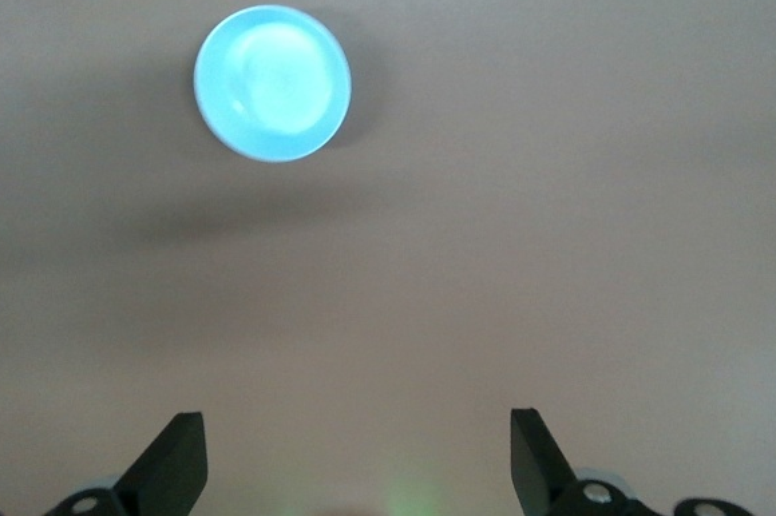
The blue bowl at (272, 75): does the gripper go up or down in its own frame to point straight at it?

up

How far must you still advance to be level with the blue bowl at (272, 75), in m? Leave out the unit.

0.297

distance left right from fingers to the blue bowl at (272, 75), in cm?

8.9 left

